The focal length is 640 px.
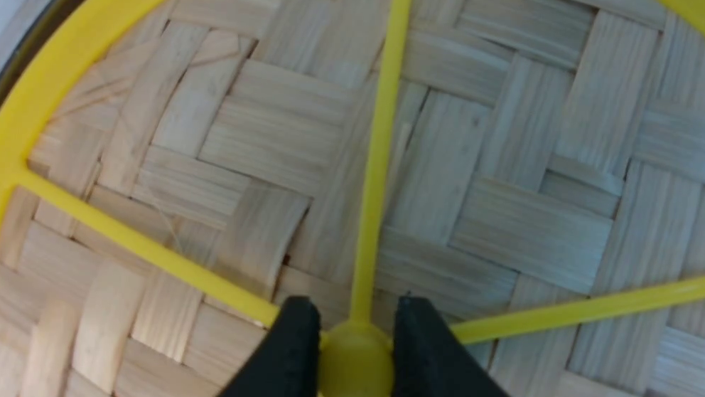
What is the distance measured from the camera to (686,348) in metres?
0.112

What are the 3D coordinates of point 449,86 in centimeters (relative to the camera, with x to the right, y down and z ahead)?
(1.9, -2.2, 12.5)

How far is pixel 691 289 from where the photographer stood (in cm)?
11.3

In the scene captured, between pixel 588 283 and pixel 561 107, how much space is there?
0.033 m

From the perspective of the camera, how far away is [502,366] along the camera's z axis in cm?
11.0

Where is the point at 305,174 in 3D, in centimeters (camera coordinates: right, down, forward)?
(-0.9, -0.4, 11.8)

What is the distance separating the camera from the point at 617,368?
4.43 inches

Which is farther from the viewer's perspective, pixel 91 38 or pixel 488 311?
pixel 91 38

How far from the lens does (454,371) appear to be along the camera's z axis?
0.089 m

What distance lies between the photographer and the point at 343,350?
0.337 feet

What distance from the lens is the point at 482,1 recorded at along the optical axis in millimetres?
129

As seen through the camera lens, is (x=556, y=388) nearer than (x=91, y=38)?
Yes

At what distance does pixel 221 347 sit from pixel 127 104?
0.053 m

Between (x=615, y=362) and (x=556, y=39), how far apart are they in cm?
6.1

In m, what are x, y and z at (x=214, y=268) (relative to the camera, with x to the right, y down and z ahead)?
(-0.025, 0.013, 0.117)

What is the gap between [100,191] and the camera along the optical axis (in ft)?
0.414

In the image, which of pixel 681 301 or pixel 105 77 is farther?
pixel 105 77

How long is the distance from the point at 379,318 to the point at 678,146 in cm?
6.4

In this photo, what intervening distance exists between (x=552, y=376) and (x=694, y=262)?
3.3 cm

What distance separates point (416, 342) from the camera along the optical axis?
3.84 inches

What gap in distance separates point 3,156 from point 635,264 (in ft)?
0.419
